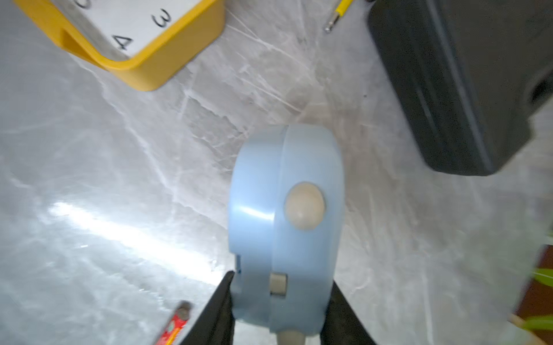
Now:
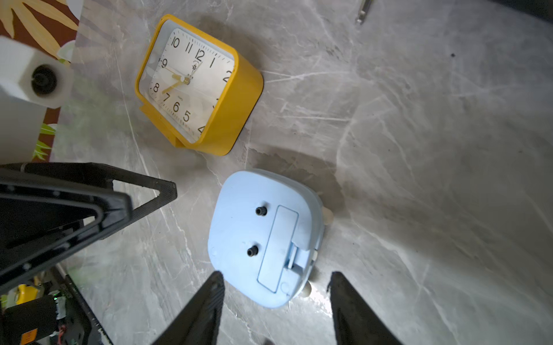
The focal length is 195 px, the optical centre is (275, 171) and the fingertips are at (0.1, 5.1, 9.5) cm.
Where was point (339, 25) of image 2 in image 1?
[311, 19]
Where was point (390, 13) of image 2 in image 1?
[345, 40]
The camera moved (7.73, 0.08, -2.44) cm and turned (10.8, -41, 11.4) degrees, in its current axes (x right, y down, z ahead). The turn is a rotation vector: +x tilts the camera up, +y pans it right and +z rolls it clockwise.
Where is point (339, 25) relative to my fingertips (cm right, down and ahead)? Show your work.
In image 1: (311, 19)
Lens distortion: small
With the camera's turn undone = (311, 19) rotated by (-10.8, 41, -11.4) degrees = (446, 4)
Disparity in x = 446 - 339 = 107 px
Pixels from centre = 446 - 275 = 171 px
Depth = (focal length * move right - pixels from centre * move ahead) / disparity = (195 * 7.73 - 171 * (-2.44)) / 107 = (1507.35 - (-417.24)) / 107 = 1924.59 / 107 = 18.0 cm
Right of the camera: about 5.9 cm
Down from the camera: about -12.7 cm
Offset = (right, down, depth) - fingertips = (5.9, -12.7, 18.0) - (0.1, 5.1, 9.5) = (5.8, -17.8, 8.5) cm
Between the fingers? no
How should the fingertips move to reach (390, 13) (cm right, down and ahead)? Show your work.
In image 1: (345, 40)
Lens distortion: small
With the camera's turn undone = (345, 40) rotated by (-10.8, 41, -11.4) degrees = (522, -12)
Disparity in x = 522 - 390 = 132 px
Pixels from centre = 522 - 275 = 247 px
Depth = (focal length * move right - pixels from centre * move ahead) / disparity = (195 * 7.73 - 247 * (-2.44)) / 132 = (1507.35 - (-602.68)) / 132 = 2110.03 / 132 = 16.0 cm
Right of the camera: about 9.5 cm
Down from the camera: about -12.2 cm
Offset = (right, down, depth) - fingertips = (9.5, -12.2, 16.0) - (0.1, 5.1, 9.5) = (9.4, -17.3, 6.5) cm
Between the fingers? no
